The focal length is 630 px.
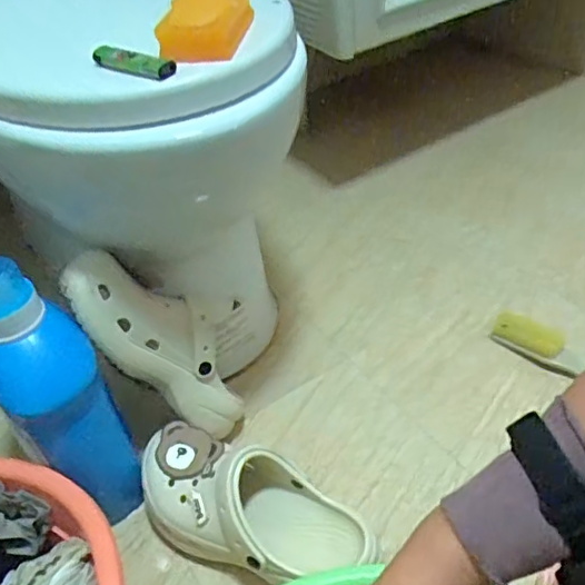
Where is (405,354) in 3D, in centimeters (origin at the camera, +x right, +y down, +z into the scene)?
(14.9, 8.2, 83.1)

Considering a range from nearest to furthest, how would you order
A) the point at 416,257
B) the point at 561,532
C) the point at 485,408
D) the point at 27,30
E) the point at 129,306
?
the point at 561,532 → the point at 129,306 → the point at 485,408 → the point at 27,30 → the point at 416,257

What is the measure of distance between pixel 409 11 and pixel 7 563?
83.7 centimetres

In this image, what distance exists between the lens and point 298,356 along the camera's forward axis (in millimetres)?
839

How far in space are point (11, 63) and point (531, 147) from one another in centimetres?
92.9

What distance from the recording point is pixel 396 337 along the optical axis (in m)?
0.850

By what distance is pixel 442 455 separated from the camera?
71.1cm

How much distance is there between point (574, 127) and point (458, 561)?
42.93 inches

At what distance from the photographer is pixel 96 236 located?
623mm

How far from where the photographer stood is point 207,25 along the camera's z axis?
517 mm

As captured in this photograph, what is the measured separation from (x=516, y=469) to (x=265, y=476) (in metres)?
0.342

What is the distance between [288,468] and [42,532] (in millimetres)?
242

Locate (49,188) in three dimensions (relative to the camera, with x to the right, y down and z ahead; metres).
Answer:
(-0.226, -0.097, 0.591)

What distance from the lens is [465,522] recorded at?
13.54 inches

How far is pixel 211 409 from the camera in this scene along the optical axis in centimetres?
69.6

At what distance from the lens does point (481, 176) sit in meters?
1.258

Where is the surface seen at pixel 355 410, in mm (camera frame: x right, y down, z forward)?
(76, 143, 761)

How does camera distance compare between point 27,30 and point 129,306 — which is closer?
point 129,306

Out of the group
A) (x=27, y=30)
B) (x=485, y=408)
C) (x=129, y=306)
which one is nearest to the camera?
(x=129, y=306)

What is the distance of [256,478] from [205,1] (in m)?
0.450

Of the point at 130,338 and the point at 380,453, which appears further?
the point at 380,453

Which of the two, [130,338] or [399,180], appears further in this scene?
[399,180]

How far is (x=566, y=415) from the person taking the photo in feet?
1.121
